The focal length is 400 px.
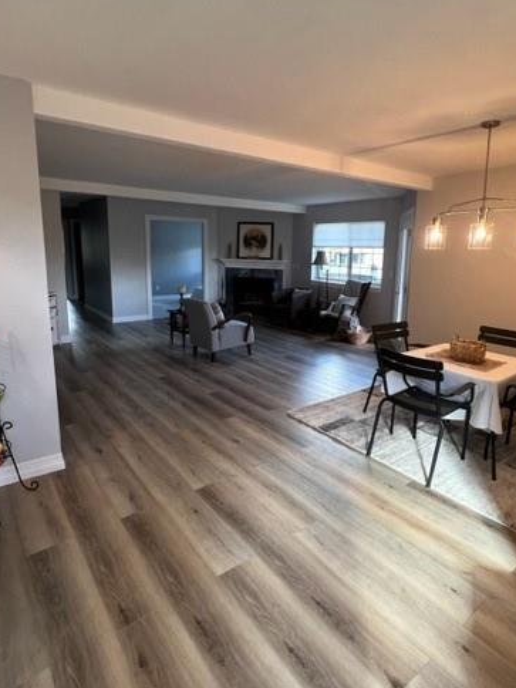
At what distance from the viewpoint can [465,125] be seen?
2742mm

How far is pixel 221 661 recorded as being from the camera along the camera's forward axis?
153cm

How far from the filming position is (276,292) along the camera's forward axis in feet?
27.2

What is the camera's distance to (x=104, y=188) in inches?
248

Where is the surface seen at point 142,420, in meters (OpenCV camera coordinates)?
(-1.00, 0.66, 3.61)

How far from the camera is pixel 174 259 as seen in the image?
11.0 m

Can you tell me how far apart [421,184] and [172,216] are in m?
5.04

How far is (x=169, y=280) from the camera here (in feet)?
36.3

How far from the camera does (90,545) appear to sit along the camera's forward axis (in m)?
2.13

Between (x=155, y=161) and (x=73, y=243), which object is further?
(x=73, y=243)

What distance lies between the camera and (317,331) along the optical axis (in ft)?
24.5

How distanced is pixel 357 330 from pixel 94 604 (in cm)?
554

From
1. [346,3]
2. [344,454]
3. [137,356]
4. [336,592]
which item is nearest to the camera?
[346,3]

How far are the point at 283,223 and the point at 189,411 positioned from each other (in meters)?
6.40

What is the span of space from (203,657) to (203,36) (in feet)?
8.31

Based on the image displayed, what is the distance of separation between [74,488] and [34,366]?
0.81 meters

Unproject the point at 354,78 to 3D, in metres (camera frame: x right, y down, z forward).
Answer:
(0.53, -1.43, 2.06)

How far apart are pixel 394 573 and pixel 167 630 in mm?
1039

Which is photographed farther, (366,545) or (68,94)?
(68,94)

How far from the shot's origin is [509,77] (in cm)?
196

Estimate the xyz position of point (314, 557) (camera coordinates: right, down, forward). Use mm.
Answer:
(289, 1054, 2012)

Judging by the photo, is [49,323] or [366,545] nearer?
[366,545]

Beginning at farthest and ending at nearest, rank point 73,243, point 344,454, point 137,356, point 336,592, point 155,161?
1. point 73,243
2. point 137,356
3. point 155,161
4. point 344,454
5. point 336,592
